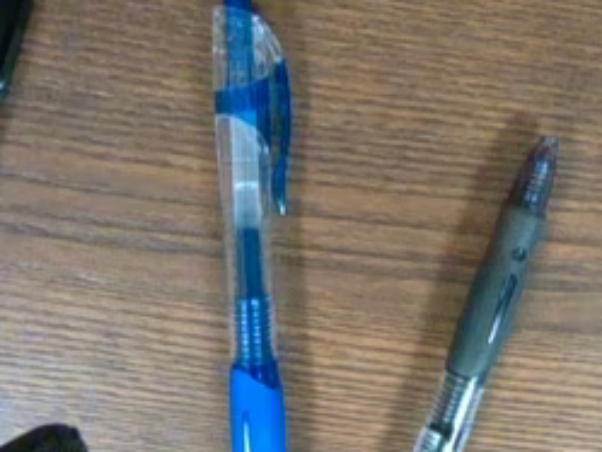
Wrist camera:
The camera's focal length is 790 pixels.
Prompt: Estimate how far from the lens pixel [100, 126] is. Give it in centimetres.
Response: Looks like 19.0 cm.

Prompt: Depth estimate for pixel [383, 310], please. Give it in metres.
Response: Pixel [383, 310] sits about 0.185 m away.

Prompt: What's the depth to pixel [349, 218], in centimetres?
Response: Roughly 18.4 cm.

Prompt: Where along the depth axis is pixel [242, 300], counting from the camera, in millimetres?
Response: Looks like 181 mm.

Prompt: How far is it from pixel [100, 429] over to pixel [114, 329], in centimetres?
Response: Around 2.4 cm.

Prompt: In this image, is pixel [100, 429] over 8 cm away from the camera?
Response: yep

